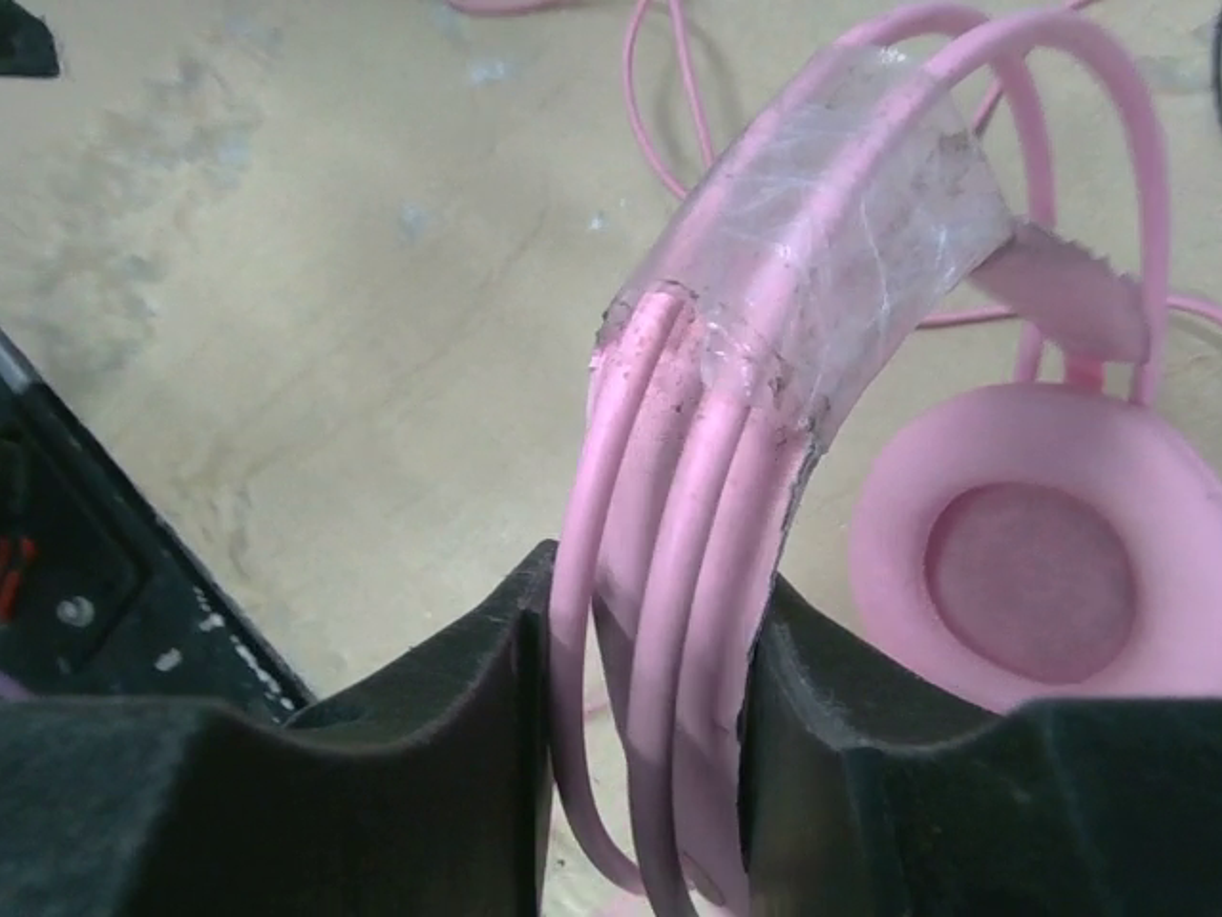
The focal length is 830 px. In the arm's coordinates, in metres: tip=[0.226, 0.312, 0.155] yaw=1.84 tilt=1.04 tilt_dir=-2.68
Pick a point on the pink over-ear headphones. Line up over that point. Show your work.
Pink over-ear headphones: at (1056, 572)
Where the gripper would land: (786, 562)
Offset right in the picture ~ 0.082 m
Offset up in the picture ~ -0.004 m
Picture right, in the arm's axes = (cos(yaw), sin(yaw)) = (cos(1.84), sin(1.84)) = (-0.266, 0.964)
Picture up, in the arm's axes = (-sin(yaw), cos(yaw)) = (-0.964, -0.266)
Move = offset right * picture right + offset up * picture up = 0.082 * (-0.266, 0.964) + (-0.004) * (-0.964, -0.266) = (-0.018, 0.080) m
Goal = tip + move = (0.226, 0.312) + (-0.018, 0.080) = (0.208, 0.392) m
Length of the move = sqrt((-0.018)**2 + 0.080**2) = 0.082 m
Lined up before moving (within 0.02 m)? 0.082 >= 0.02, so no
